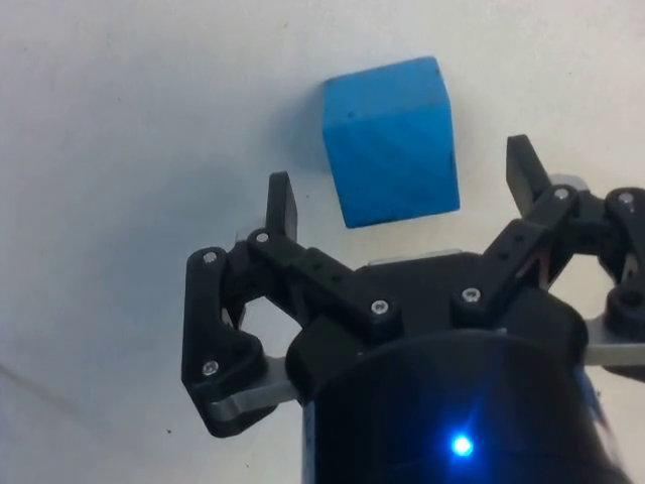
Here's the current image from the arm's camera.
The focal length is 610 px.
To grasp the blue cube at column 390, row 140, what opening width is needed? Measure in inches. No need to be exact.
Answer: 2 in.
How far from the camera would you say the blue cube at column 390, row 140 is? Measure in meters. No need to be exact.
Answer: 0.24 m.
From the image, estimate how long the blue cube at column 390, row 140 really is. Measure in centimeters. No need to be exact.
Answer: 7 cm.
